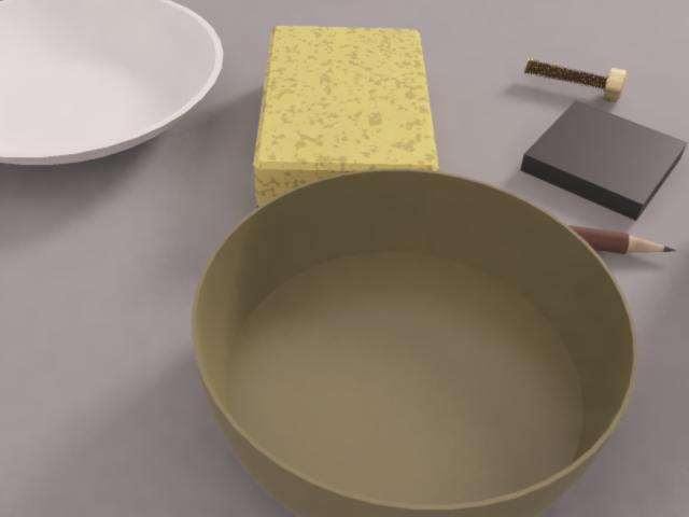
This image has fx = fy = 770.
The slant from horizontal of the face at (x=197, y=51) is 45 deg.
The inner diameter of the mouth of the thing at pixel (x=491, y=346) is 12 centimetres.
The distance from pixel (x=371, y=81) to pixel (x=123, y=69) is 13 centimetres.
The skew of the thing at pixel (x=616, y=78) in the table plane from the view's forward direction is 70 deg.
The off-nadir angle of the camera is 45 deg.
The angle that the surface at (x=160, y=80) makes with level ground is 16 deg.
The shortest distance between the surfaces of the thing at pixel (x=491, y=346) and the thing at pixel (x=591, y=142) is 7 centimetres.
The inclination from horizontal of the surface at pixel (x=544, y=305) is 70 deg.
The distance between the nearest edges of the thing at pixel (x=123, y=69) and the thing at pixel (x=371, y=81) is 2 centimetres.
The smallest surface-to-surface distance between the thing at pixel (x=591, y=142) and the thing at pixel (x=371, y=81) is 4 centimetres.
